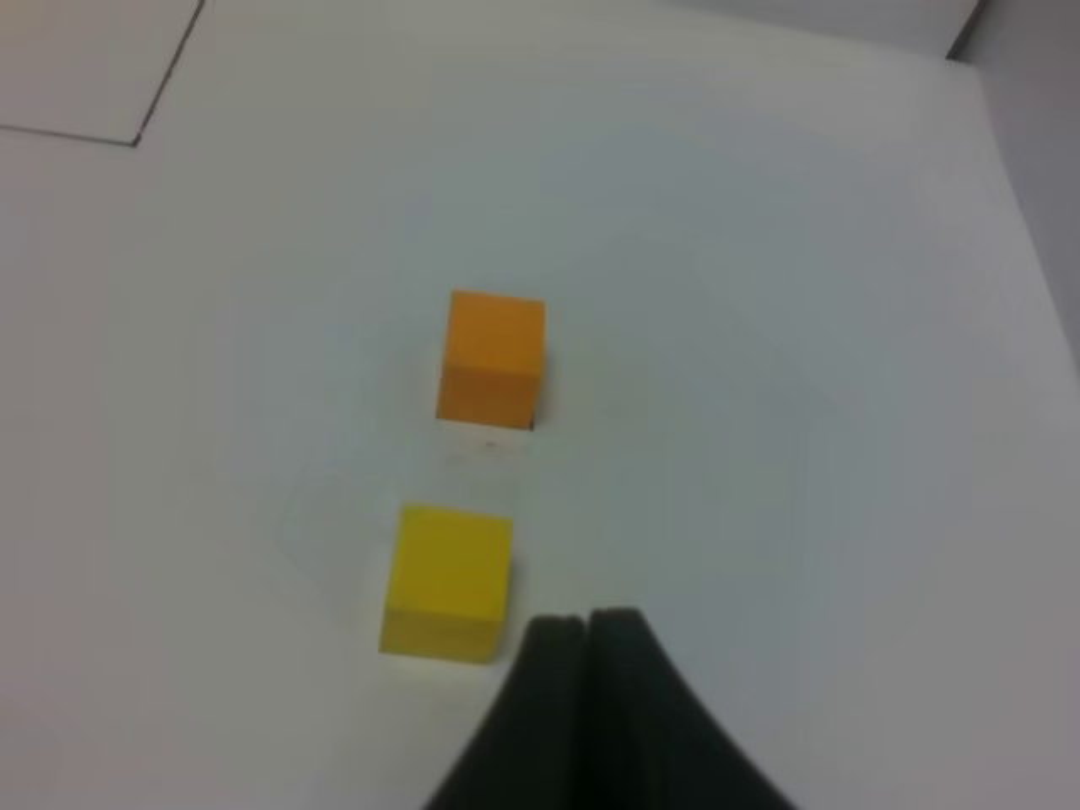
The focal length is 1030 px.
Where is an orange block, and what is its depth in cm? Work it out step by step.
Pixel: (493, 361)
Endpoints: (485, 424), (502, 295)
Size in the image = √((502 − 485)² + (424 − 295)²) = 130 px
Real size ≈ 5.6 cm
Distance = focal length × real size ÷ size in the image = 1030 × 5.6 ÷ 130 = 44.4 cm
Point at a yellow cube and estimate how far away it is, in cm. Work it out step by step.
Pixel: (444, 611)
Endpoints: (438, 656), (458, 512)
Size in the image = √((458 − 438)² + (656 − 512)²) = 145 px
Real size ≈ 5.2 cm
Distance = focal length × real size ÷ size in the image = 1030 × 5.2 ÷ 145 = 36.9 cm
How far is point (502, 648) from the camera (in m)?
0.384
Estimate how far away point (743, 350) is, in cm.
50.7
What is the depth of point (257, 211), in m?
0.499
